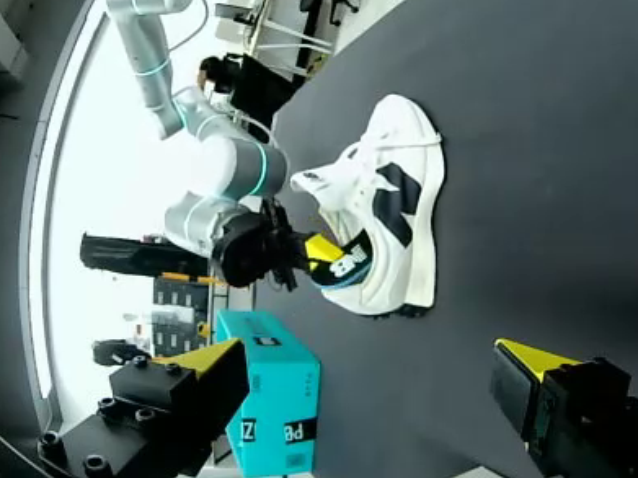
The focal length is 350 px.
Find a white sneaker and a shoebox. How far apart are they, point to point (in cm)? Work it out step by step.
White sneaker: at (376, 194), depth ≈ 38.2 cm
Shoebox: at (270, 431), depth ≈ 55.9 cm
Gap in the image plane ≈ 48.9 cm
Depth gap = 55.9 - 38.2 = 17.7 cm
Distance = √(gap in the image plane² + depth gap²) = √(48.9² + 17.7²) = 52.0 cm
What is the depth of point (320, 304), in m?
0.66
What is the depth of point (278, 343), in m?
0.69
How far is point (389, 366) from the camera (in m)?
0.45
